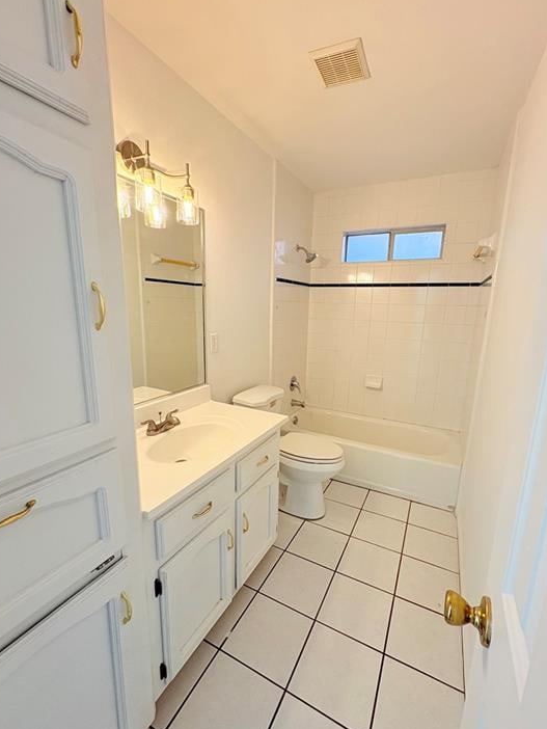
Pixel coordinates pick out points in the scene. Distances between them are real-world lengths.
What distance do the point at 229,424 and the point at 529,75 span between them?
2.10 meters

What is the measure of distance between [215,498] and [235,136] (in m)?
1.99

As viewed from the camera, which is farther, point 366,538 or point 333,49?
point 366,538

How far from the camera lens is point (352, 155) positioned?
225cm

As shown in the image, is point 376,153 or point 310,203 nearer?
point 376,153

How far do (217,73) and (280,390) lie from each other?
1.75 m

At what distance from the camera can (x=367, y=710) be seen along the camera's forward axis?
1.12 m

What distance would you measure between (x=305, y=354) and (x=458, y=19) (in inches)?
94.1

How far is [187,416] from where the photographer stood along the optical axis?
1.69 meters

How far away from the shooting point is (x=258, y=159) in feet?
7.09

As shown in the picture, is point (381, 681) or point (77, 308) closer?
point (77, 308)

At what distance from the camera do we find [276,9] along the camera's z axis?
47.0 inches

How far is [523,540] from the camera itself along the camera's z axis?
1.46 ft

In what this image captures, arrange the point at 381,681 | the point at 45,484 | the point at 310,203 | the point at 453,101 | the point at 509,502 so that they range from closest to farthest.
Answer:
1. the point at 509,502
2. the point at 45,484
3. the point at 381,681
4. the point at 453,101
5. the point at 310,203

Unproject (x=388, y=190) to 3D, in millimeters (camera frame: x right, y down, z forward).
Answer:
(976, -1464, 2702)

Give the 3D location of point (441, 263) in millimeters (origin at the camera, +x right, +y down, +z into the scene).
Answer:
(1382, -828, 2604)

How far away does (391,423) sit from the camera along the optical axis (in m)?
2.90

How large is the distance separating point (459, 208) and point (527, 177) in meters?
1.27

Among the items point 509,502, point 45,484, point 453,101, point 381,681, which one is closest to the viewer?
point 509,502

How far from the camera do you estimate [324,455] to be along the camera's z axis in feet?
6.81

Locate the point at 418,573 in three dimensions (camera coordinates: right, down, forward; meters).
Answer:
(0.79, 1.14, 1.71)

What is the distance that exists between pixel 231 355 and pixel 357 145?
5.28 feet

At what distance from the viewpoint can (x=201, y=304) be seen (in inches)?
72.8
